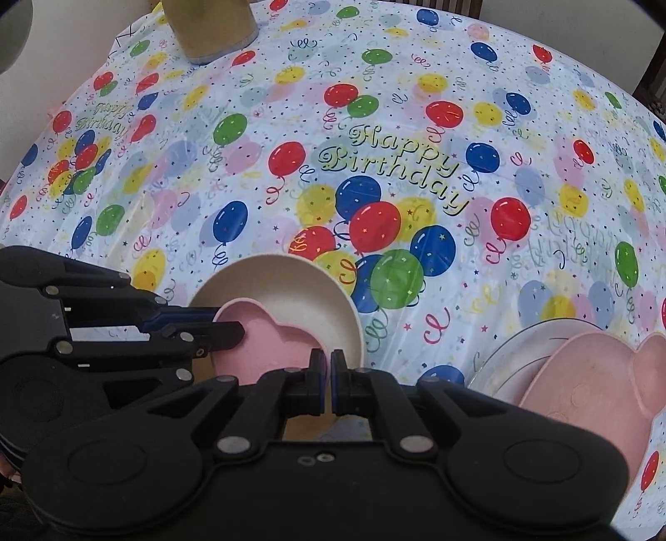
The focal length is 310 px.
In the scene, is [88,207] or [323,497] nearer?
[323,497]

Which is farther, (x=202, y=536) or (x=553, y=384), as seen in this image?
(x=553, y=384)

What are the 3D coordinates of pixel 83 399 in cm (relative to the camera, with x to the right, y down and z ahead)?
(-7.9, 3.8, 7.2)

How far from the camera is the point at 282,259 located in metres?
0.164

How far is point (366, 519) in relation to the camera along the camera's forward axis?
0.038 meters

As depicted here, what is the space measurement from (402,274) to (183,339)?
0.182 m

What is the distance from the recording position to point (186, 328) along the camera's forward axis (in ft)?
0.477

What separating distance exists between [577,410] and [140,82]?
75.6 cm

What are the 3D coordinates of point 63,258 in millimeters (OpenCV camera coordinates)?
(-143, -14, 123)

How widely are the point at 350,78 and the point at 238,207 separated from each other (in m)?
0.227

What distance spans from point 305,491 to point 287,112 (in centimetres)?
37.6

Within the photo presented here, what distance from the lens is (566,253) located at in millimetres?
239

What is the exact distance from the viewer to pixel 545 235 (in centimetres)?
24.8

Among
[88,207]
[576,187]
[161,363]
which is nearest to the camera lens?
[161,363]

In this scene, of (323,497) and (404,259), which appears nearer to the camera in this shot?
(323,497)

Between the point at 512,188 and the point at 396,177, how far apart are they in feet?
0.407

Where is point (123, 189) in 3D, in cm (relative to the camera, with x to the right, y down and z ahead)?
(-26.0, -12.0, 32.2)

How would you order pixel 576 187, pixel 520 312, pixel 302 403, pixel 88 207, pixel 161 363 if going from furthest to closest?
1. pixel 88 207
2. pixel 576 187
3. pixel 520 312
4. pixel 161 363
5. pixel 302 403

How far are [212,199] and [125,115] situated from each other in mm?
282

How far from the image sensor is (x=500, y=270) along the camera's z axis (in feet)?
0.802

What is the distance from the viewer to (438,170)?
0.924 ft

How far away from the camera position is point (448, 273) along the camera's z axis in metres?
0.252

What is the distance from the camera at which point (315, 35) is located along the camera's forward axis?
38.2cm
